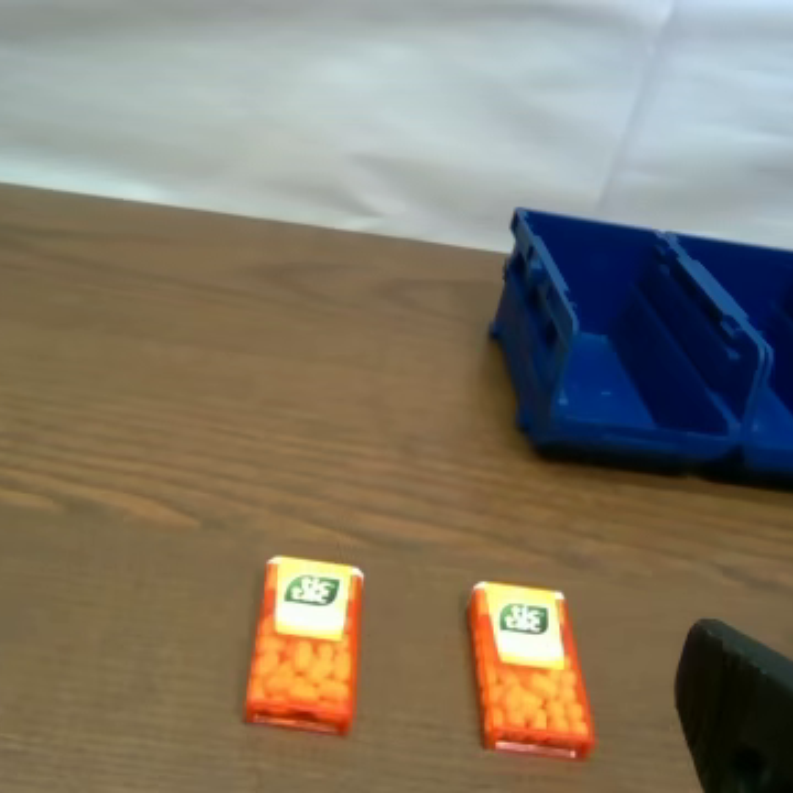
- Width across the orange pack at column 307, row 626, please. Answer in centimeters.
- 3.6 cm
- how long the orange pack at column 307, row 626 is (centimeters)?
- 6.3 cm
